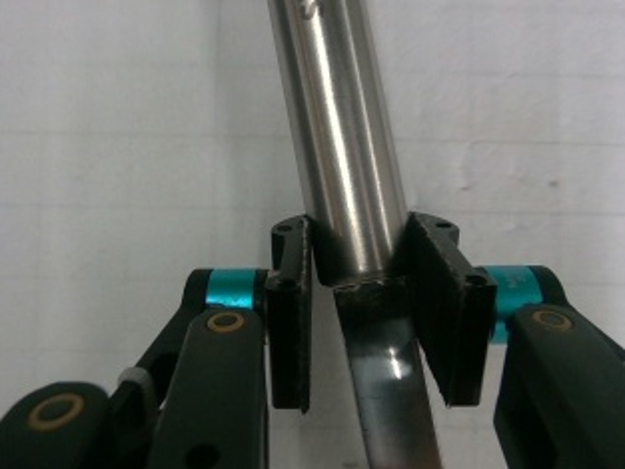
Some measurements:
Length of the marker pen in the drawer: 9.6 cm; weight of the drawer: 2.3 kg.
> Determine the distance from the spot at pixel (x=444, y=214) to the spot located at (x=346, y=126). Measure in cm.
4.6 centimetres
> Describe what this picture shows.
A black two-jawed gripper is around a shiny metal object with a cylindrical part and a flat strip, above a pale surface with faint lines.
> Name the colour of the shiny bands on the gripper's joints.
Teal blue
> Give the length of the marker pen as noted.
The marker pen is noted as 9.6 cm long.
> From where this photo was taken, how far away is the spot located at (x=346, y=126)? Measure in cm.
8.9 centimetres
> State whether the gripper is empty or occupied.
The gripper is occupied, with an object between its two jaws.
